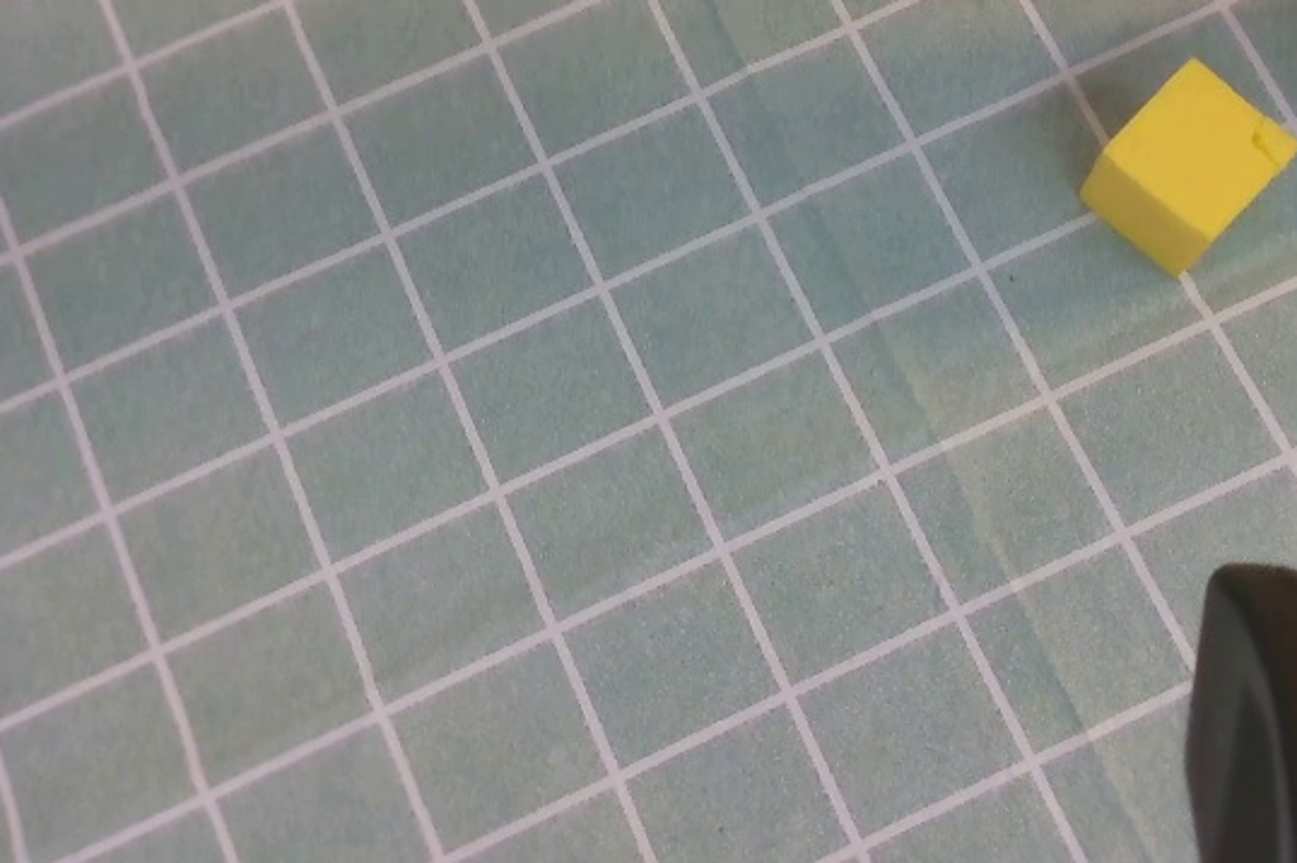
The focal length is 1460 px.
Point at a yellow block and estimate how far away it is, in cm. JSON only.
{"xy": [1189, 162], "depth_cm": 36.7}
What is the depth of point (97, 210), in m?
0.417
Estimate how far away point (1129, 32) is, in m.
0.415
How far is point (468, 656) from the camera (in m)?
0.380
